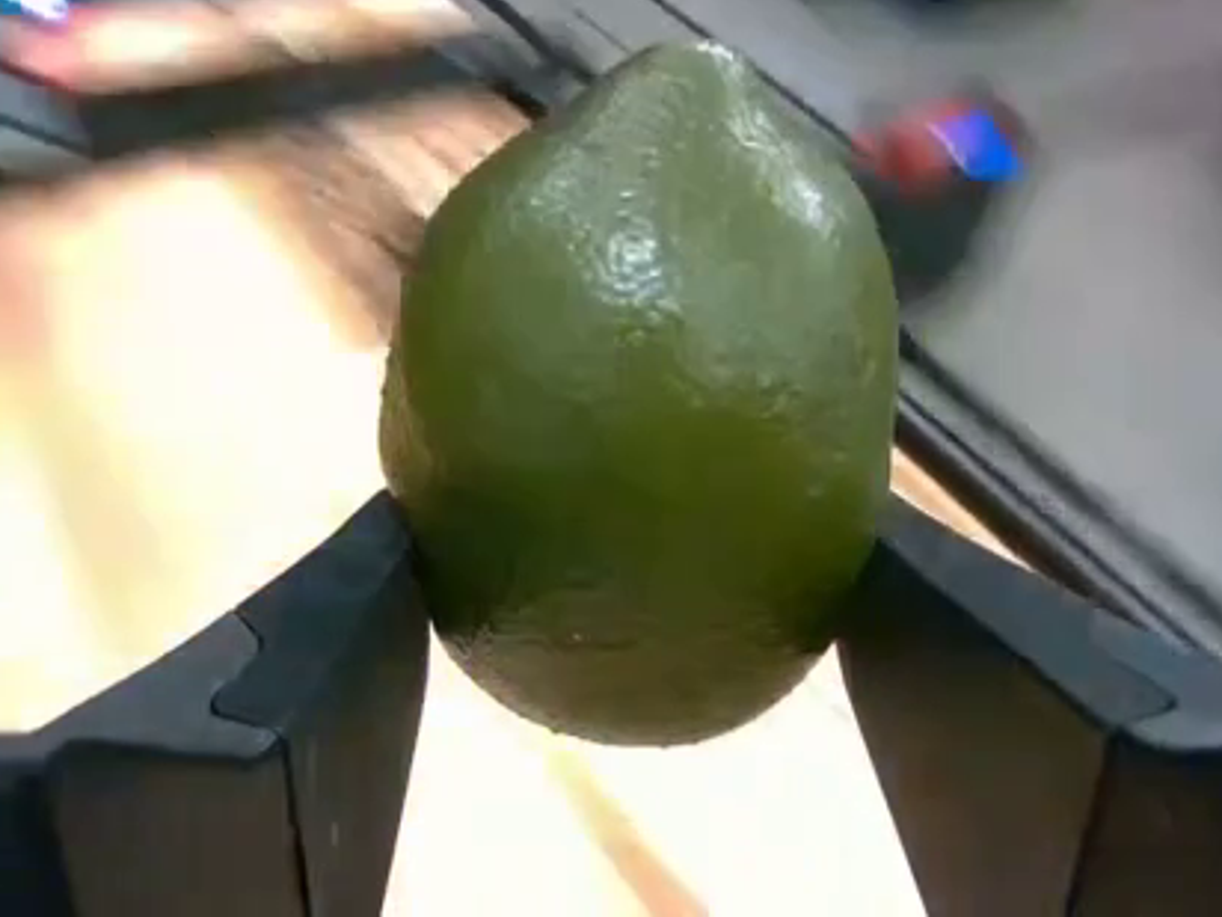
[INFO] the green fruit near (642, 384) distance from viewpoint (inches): 2.9
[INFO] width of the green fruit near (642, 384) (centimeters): 4.4
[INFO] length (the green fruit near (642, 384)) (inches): 2.5
